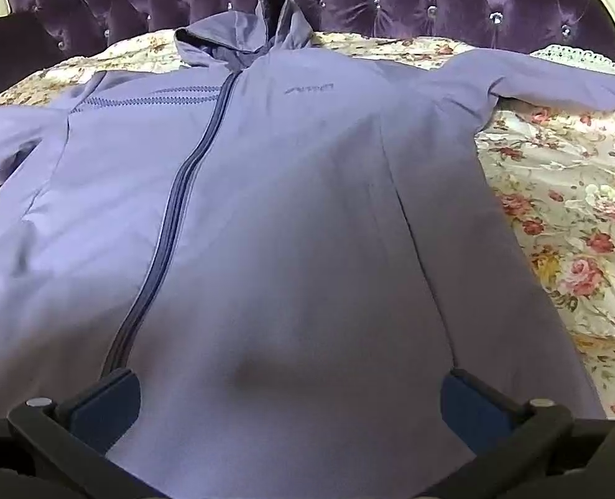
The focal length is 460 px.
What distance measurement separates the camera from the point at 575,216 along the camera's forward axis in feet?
0.958

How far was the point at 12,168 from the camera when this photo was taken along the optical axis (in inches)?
15.36

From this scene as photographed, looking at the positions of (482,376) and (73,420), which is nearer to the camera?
(73,420)

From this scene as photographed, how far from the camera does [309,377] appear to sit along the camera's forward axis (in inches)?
7.65

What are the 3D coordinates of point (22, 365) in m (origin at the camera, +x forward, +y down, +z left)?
(0.209, 0.061, 0.153)

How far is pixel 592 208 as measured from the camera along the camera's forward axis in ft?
0.973

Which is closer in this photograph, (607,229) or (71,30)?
(607,229)

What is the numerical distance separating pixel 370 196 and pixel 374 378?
0.419 ft

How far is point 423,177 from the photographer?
0.985ft

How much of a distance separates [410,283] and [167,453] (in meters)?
0.142

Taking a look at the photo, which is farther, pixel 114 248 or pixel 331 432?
pixel 114 248

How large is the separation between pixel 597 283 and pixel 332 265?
6.38 inches

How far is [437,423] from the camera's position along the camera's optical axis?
0.174 m

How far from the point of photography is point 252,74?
46.7 cm

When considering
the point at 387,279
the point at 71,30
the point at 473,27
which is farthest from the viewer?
the point at 71,30

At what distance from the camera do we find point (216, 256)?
261 millimetres

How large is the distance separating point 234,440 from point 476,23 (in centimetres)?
62.4

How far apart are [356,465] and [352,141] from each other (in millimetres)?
234

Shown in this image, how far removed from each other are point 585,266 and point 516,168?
0.119m

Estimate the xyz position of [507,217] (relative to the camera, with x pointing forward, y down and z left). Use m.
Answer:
(0.294, -0.022, -0.135)

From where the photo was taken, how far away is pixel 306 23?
569 millimetres

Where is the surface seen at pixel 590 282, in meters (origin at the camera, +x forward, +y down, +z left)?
(0.241, 0.018, -0.171)

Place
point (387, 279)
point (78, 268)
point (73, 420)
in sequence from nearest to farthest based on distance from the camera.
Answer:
point (73, 420) → point (387, 279) → point (78, 268)
